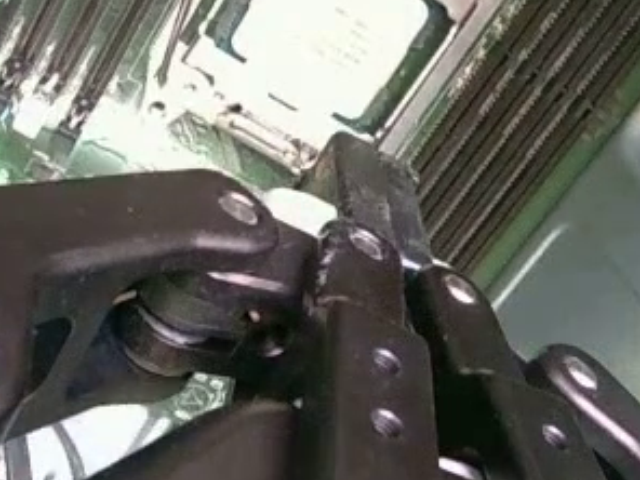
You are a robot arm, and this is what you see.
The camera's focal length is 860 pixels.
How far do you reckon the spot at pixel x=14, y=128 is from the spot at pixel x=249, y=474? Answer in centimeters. Measured point to point, the spot at pixel x=14, y=128 and the spot at pixel x=249, y=474 are 20 cm apart.
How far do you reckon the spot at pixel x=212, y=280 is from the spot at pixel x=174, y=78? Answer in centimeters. Measured point to point, the spot at pixel x=212, y=280 and the spot at pixel x=174, y=78 are 15 cm apart.
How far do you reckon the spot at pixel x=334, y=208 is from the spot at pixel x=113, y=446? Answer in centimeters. Measured point to point, the spot at pixel x=334, y=208 and the spot at pixel x=113, y=446 are 21 cm apart.
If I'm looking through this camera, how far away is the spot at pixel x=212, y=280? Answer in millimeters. Looking through the camera, the spot at pixel x=212, y=280 is about 109 mm away.
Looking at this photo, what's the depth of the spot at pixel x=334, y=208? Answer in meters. The distance from the camera to the spot at pixel x=334, y=208 is 0.14 m.
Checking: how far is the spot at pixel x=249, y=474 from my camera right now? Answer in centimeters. The distance from the camera to the spot at pixel x=249, y=474 is 8 cm.
